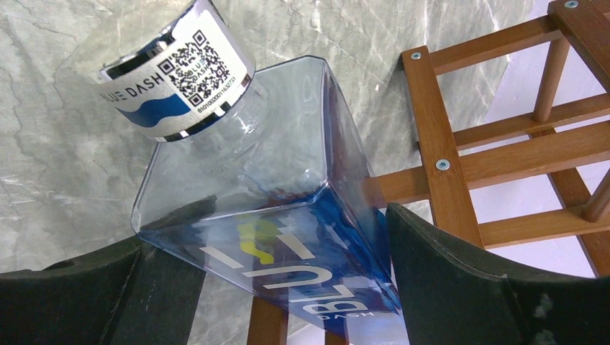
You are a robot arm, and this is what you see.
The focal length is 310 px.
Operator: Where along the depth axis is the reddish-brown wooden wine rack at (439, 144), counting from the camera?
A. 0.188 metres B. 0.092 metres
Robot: A. 0.188 metres
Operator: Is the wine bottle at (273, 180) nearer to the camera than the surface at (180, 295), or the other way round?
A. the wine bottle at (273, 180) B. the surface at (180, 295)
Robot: A. the wine bottle at (273, 180)
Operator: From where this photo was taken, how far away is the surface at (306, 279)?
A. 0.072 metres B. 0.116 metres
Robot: B. 0.116 metres
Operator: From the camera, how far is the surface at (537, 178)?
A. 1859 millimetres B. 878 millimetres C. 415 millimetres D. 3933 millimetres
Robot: C. 415 millimetres
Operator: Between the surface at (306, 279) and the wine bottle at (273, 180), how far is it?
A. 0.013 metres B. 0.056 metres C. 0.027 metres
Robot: B. 0.056 metres
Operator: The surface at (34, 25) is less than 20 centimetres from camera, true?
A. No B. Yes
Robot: B. Yes
